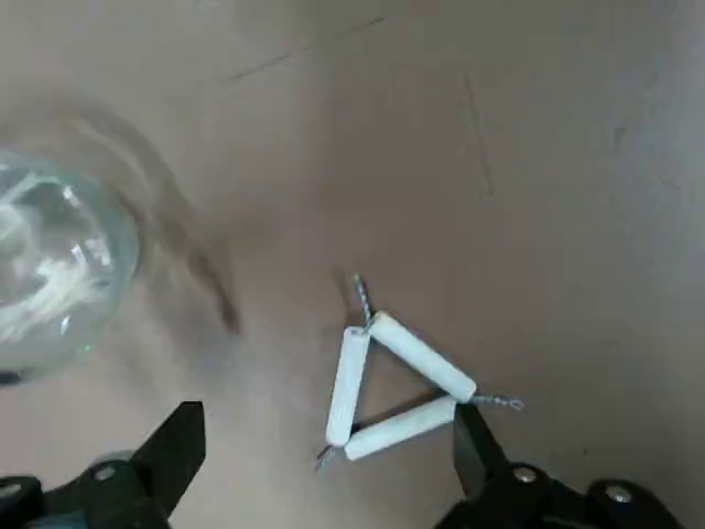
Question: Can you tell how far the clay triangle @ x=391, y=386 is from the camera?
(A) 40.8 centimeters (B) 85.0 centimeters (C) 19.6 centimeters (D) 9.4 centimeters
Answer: C

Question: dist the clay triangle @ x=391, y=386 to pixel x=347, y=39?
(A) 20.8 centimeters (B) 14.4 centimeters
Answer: B

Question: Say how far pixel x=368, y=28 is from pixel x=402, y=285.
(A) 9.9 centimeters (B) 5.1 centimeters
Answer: A

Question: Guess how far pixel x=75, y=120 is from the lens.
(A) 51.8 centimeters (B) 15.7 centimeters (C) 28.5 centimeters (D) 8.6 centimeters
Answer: B

